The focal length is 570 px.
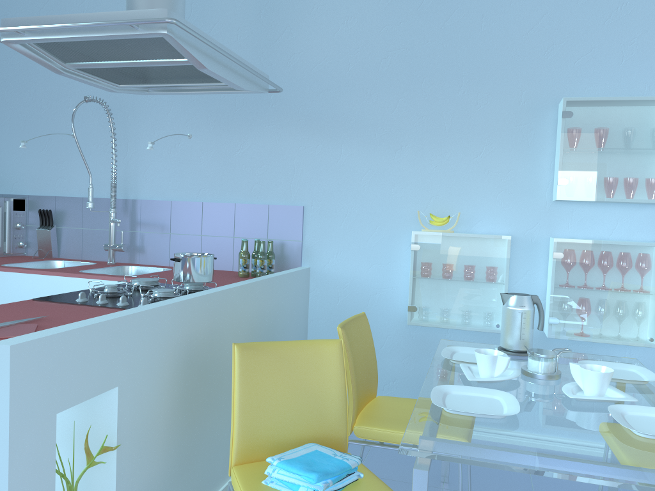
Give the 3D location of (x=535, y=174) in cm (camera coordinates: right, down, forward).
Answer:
(99, -34, 268)

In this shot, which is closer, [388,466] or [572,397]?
[572,397]

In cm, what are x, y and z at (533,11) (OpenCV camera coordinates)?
(97, -110, 266)

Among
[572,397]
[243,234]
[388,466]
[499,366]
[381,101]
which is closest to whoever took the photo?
[572,397]

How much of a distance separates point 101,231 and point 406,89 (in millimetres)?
1922

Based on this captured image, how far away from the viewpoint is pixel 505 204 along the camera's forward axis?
8.95 feet

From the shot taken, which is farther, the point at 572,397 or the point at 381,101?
the point at 381,101

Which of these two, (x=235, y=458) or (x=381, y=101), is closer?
(x=235, y=458)

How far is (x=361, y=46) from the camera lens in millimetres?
2883

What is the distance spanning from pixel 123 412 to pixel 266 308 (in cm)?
100

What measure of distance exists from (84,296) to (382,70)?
1.79 metres

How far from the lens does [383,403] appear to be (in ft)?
7.08

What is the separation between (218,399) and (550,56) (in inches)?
83.4

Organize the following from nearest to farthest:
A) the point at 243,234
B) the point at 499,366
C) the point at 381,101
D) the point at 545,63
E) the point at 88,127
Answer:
the point at 499,366, the point at 545,63, the point at 381,101, the point at 243,234, the point at 88,127

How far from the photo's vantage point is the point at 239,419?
5.22ft

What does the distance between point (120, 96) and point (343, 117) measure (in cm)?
133

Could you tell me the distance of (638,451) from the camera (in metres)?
1.25

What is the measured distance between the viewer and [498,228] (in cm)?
274

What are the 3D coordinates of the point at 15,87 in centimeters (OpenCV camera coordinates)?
(-191, -97, 346)

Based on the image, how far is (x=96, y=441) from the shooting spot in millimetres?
1472

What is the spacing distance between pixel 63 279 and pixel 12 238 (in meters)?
0.90

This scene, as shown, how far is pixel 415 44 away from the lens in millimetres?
2811

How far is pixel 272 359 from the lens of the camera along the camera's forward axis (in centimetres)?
167
